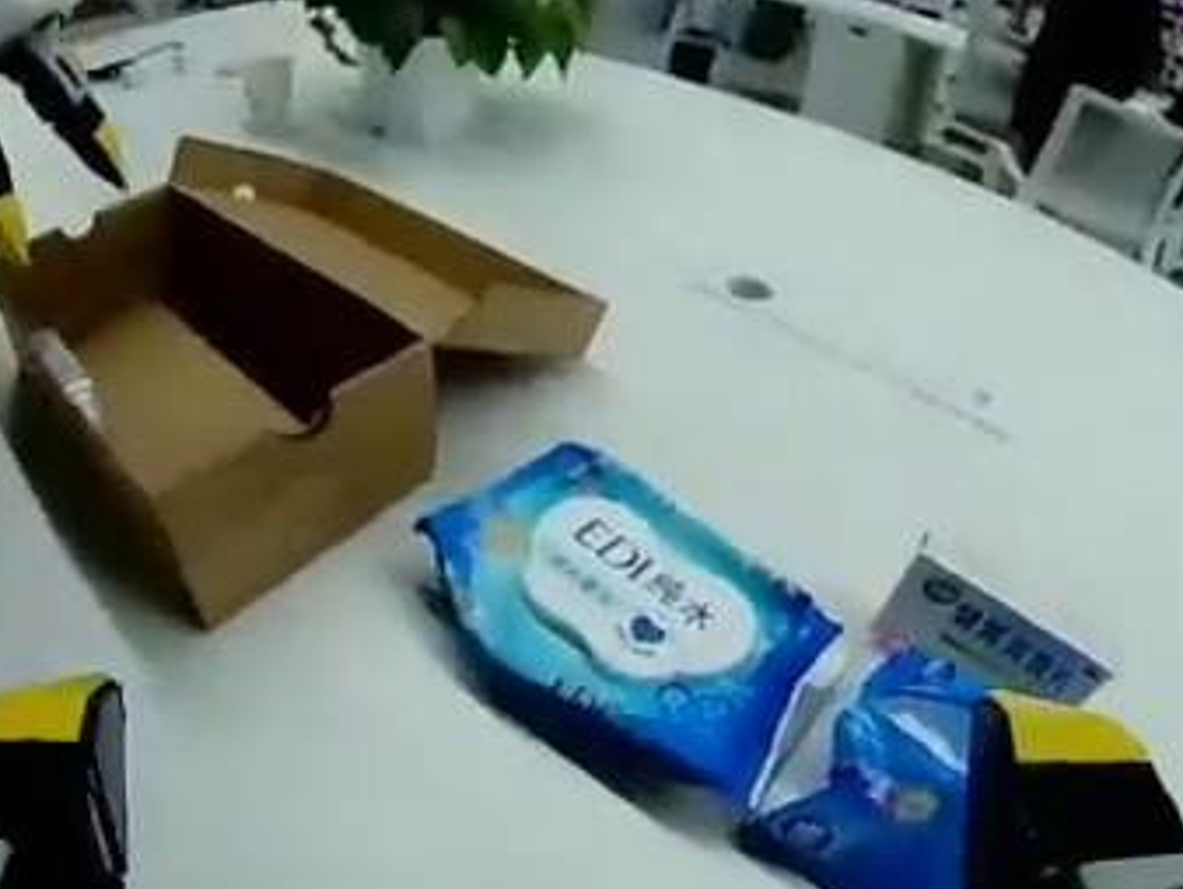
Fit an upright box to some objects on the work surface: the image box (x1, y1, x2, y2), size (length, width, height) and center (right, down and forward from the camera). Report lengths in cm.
blue wet wipes pack: [416, 444, 840, 805], [17.2, 11.6, 3.8], [1.3, 8.2, 31.8] cm

